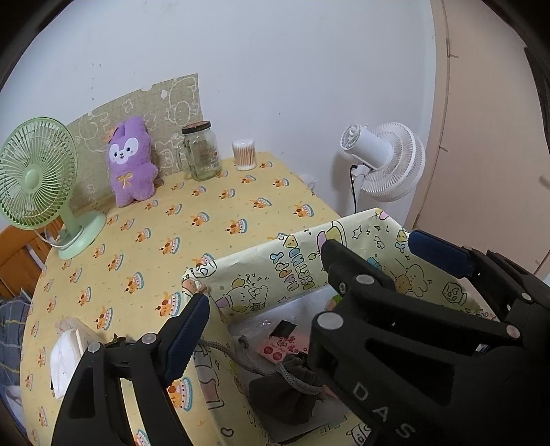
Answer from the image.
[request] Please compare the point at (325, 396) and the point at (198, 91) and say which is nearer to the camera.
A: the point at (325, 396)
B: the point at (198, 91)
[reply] A
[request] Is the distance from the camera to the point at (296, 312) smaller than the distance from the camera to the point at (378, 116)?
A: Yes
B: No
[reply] A
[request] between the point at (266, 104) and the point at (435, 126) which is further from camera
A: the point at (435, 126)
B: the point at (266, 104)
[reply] A
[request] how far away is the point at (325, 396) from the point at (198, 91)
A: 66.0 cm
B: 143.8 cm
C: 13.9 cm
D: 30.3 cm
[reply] A
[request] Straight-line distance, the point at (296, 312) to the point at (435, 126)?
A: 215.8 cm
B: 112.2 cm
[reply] B
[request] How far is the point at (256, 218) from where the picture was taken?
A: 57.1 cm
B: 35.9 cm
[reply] B
